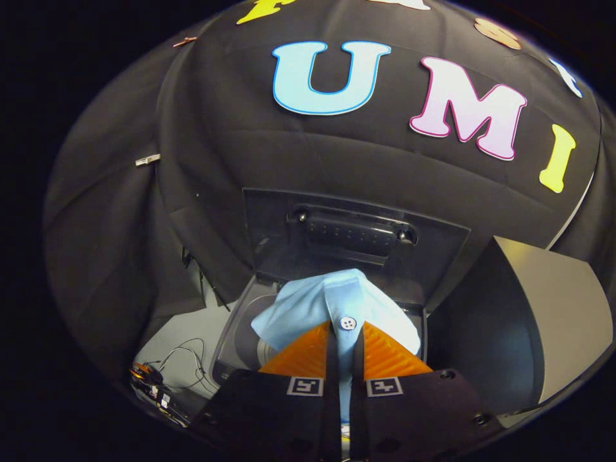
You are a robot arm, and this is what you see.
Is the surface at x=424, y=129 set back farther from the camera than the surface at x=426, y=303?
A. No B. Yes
B

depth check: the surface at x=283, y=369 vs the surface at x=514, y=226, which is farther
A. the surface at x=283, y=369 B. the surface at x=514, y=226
B

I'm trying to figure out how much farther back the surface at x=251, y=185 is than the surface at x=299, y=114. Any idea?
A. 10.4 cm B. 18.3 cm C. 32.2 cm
B

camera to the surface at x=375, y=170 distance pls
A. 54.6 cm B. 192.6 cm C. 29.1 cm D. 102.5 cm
A

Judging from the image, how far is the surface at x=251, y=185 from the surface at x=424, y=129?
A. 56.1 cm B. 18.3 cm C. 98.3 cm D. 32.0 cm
A

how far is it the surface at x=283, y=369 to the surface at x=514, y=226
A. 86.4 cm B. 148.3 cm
A

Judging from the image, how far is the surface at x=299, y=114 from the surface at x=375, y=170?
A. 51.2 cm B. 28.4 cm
B

